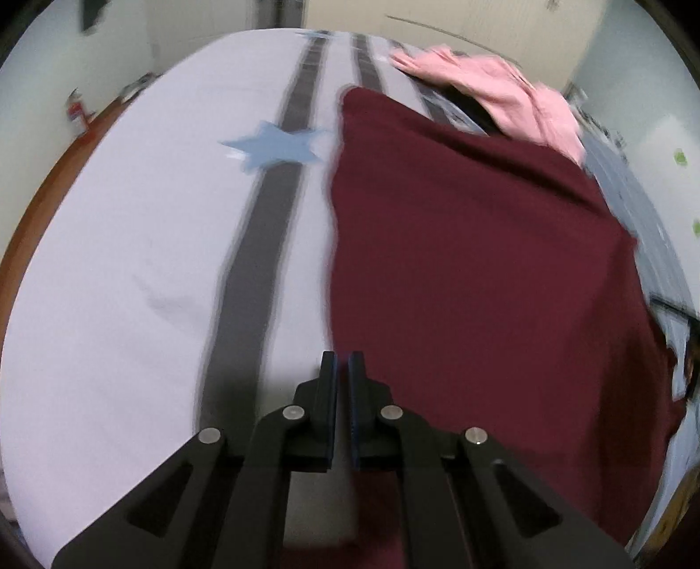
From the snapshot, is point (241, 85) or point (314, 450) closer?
point (314, 450)

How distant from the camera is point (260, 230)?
205 mm

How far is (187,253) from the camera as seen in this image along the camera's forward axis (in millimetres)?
187

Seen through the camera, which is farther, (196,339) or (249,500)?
(196,339)

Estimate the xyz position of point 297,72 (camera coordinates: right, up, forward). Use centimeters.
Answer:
(-8.8, 36.4, 36.0)

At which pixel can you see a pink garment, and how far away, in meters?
(497, 94), 0.322 meters

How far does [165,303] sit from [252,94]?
319mm

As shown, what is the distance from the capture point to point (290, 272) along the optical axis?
192mm

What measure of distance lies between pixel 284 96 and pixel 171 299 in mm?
310

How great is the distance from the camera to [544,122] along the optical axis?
323 millimetres

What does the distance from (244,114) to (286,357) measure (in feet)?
0.988

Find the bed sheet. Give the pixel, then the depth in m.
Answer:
[129,244], 0.183 m

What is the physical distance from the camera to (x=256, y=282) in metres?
0.185

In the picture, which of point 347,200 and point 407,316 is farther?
point 347,200

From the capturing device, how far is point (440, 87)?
1.274 feet

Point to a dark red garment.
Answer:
(475, 244)

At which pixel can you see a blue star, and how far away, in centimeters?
(275, 146), 25.4 centimeters

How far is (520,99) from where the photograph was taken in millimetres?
311

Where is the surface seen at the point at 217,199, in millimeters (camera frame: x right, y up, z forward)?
(-117, 76, 214)

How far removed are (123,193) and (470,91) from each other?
51.7 centimetres

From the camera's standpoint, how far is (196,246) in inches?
7.52
